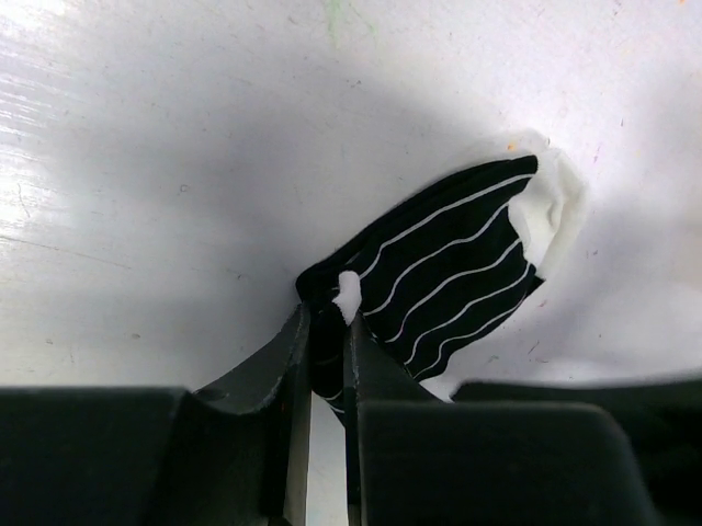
Q1. Determine whether the spot at pixel (19,158) is positioned at a distance of less than 2 in from the camera. (Y/N)
A1. N

Q2. i need the depth for the spot at pixel (431,221)
A2. 6.4 in

Q3. Range to the spot at pixel (646,310)?
A3. 11.2 in

Q4. Give me the range from the camera to the spot at pixel (375,112).
A4. 5.6 in

